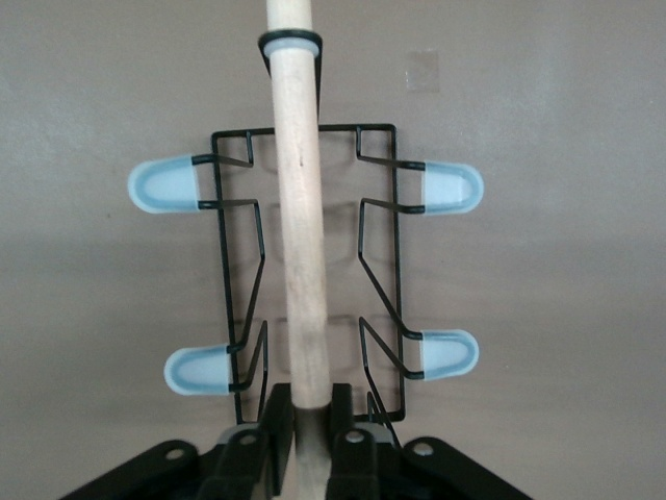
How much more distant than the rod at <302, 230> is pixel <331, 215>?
Approximately 17 centimetres
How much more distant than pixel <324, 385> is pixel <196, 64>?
Approximately 14 centimetres
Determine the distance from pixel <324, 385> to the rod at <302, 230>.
Approximately 5 centimetres
